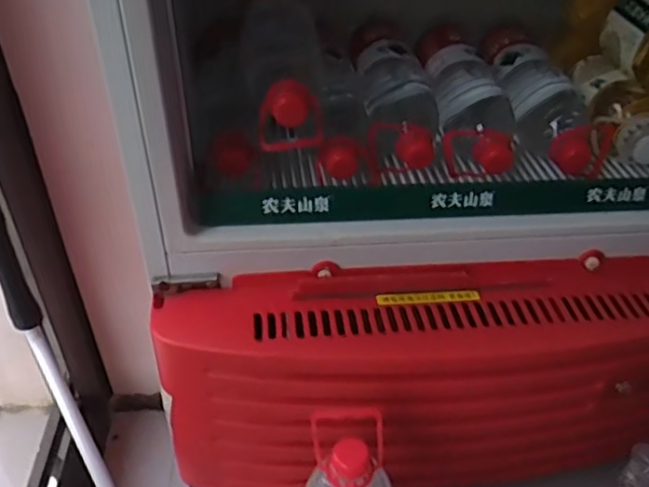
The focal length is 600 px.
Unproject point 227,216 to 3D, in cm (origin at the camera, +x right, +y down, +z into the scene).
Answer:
(-10.2, -2.9, 63.7)

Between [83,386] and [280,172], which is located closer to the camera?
[280,172]

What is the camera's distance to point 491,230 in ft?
2.292

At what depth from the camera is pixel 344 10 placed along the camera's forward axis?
883 millimetres

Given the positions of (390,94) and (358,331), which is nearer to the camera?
(358,331)

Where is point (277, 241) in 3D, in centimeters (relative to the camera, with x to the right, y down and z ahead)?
(-4.7, -0.2, 61.6)

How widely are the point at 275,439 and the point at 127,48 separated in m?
0.418

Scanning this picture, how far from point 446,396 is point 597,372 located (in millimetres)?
167

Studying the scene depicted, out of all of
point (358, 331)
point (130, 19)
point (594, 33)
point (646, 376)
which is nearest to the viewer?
point (130, 19)

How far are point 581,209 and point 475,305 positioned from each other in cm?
17.2

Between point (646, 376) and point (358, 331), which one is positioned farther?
point (646, 376)

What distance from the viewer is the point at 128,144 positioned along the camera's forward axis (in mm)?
513

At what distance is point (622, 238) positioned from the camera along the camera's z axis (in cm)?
68.3

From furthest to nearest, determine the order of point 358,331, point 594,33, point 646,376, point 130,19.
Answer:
point 594,33
point 646,376
point 358,331
point 130,19

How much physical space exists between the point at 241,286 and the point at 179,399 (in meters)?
0.133

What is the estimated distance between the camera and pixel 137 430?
88.7 centimetres

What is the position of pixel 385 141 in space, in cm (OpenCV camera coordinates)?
(6.6, -11.1, 65.2)

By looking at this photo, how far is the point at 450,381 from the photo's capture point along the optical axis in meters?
0.620

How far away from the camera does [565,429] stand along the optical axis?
67.3 cm

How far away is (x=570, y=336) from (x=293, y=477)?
1.121 feet

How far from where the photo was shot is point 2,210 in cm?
56.9

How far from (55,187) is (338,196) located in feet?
1.016

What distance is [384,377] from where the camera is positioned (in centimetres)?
60.2
